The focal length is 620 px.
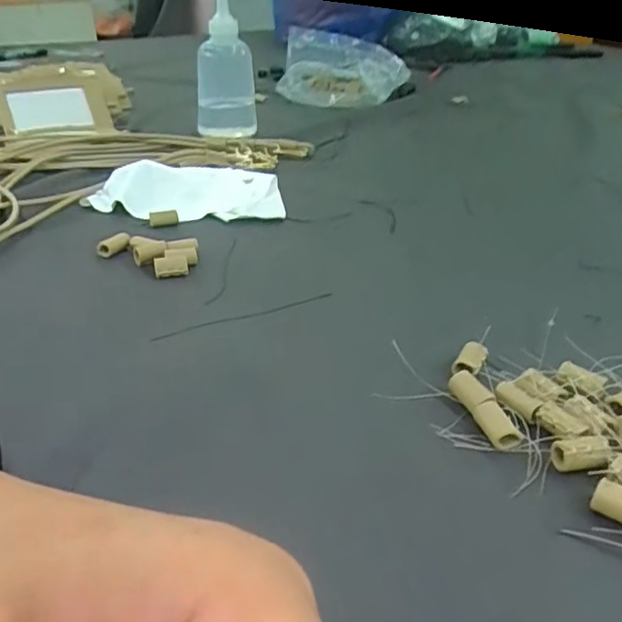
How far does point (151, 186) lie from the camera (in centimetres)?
49.3

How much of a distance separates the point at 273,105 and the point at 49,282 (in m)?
0.530

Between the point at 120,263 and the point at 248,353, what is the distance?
4.59 inches

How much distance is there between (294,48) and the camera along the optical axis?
0.864m

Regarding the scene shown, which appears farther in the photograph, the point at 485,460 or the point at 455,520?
the point at 485,460

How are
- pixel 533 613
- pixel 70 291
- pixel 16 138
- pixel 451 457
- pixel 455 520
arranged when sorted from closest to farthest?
pixel 533 613 < pixel 455 520 < pixel 451 457 < pixel 70 291 < pixel 16 138

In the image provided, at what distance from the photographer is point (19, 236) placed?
437mm

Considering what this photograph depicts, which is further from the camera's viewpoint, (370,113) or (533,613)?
(370,113)

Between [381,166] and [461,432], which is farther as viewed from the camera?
[381,166]

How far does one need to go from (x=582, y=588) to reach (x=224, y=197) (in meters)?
0.400

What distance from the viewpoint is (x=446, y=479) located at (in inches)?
9.22

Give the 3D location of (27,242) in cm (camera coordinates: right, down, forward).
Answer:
(-19.4, -4.7, 42.1)

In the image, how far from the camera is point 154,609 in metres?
0.072

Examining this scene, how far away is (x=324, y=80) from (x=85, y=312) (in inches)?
24.79

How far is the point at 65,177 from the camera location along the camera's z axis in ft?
1.847

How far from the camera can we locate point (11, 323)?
1.169 feet

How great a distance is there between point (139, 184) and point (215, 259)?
123mm

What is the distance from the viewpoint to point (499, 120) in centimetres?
79.5

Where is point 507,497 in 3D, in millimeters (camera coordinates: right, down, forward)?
(73, 69, 229)

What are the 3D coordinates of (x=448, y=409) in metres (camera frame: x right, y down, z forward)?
(0.061, 0.044, 0.273)

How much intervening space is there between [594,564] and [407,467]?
69mm

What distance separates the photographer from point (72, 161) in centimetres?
58.1

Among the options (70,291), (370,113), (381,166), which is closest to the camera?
(70,291)
